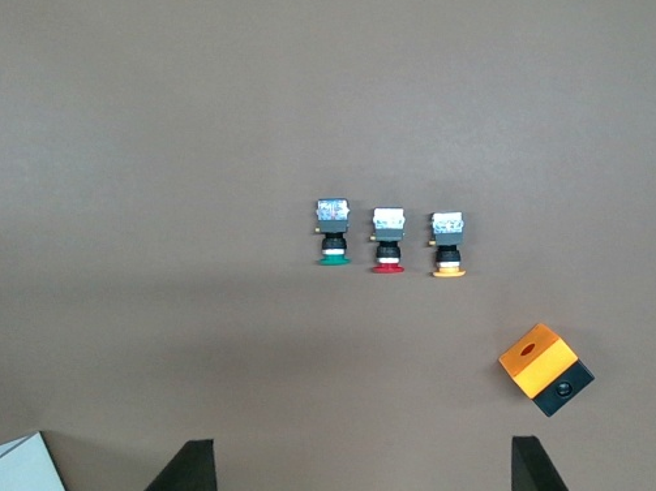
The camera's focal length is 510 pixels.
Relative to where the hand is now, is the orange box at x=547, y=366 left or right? right
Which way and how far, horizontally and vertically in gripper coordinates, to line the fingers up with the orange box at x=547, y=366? right: 18.5 cm / down: 10.4 cm
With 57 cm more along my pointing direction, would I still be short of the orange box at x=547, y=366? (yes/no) no
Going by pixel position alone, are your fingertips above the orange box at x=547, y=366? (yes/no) no
